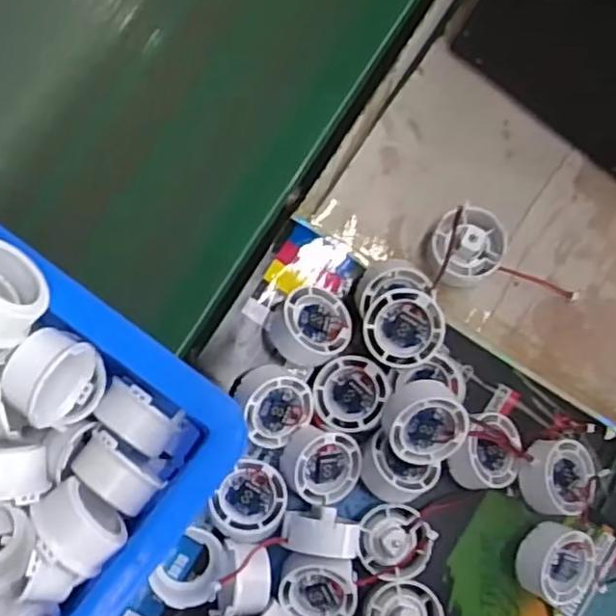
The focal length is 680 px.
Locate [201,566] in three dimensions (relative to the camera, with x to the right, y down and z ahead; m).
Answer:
(-0.077, 0.187, 0.465)

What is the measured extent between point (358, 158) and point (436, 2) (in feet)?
0.492

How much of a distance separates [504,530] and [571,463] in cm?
7.0

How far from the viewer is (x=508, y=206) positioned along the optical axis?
1.830ft

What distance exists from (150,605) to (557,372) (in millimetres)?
353

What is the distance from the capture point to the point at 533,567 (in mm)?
458

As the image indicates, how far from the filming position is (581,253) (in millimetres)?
562

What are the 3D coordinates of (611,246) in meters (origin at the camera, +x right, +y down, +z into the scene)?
(0.239, -0.045, 0.563)

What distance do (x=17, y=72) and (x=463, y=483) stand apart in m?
0.460

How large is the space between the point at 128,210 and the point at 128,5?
0.166 metres

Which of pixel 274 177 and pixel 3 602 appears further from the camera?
pixel 274 177

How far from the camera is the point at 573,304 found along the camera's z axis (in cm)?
54.5

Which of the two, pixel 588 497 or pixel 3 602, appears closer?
pixel 3 602

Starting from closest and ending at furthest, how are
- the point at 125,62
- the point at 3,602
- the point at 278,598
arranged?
the point at 3,602 → the point at 278,598 → the point at 125,62

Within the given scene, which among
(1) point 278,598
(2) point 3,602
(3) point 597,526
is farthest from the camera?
(3) point 597,526

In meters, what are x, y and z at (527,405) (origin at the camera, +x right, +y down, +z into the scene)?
(0.166, 0.076, 0.519)

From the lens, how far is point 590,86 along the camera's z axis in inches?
20.48

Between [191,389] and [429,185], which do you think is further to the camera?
[429,185]

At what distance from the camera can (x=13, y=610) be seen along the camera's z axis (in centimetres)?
35.4

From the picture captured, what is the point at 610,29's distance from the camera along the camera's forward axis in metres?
0.475

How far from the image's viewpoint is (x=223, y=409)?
0.372 m

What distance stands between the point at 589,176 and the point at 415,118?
0.148m

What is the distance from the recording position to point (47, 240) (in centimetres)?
50.6
